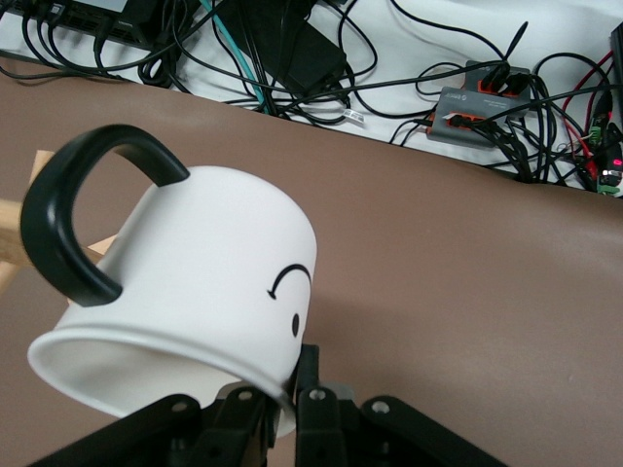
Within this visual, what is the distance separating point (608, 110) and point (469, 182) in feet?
0.812

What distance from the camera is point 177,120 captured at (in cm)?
49.8

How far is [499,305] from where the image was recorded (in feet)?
1.512

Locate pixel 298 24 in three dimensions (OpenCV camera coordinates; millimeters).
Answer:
(-23, -295, 519)

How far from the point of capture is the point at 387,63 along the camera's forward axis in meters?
0.559

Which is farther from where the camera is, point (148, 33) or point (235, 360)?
point (148, 33)

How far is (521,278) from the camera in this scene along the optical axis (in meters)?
0.472

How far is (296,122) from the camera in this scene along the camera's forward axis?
0.526m

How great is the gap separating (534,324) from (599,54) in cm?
45.3

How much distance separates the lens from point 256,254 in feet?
0.461

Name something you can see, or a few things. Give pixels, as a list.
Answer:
- black loop handle [76,222]

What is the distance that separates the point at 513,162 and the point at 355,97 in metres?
0.229

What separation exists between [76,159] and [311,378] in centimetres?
10.1

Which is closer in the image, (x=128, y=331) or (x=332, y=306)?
(x=128, y=331)

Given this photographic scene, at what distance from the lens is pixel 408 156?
50.7 cm

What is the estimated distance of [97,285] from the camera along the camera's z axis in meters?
0.107

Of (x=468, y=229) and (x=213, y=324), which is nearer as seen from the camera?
(x=213, y=324)

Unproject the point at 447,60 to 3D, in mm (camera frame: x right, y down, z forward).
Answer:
(200, -267, 565)
